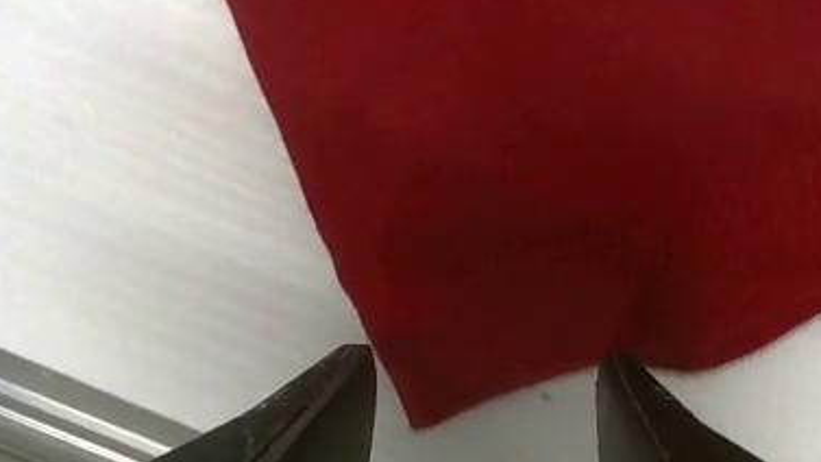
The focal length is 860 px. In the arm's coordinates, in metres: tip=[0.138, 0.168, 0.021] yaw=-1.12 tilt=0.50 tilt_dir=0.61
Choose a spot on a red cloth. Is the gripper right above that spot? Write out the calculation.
Red cloth: at (654, 51)
Where the gripper would land: (488, 349)
Error right in the image ~ 0.027 m
Error up in the image ~ 0.054 m
Image right, in the arm's axes = (cos(yaw), sin(yaw)) = (cos(-1.12), sin(-1.12)) = (0.436, -0.900)
Image up, in the arm's axes = (-sin(yaw), cos(yaw)) = (0.900, 0.436)
Move = error right * image right + error up * image up = 0.027 * (0.436, -0.900) + 0.054 * (0.900, 0.436) = (0.060, -0.001) m
Target = tip + move = (0.138, 0.168) + (0.060, -0.001) = (0.198, 0.167) m
Distance to move = sqrt(0.060**2 + (-0.001)**2) = 0.060 m
Lined up (within 0.02 m)? 0.060 >= 0.02, so no
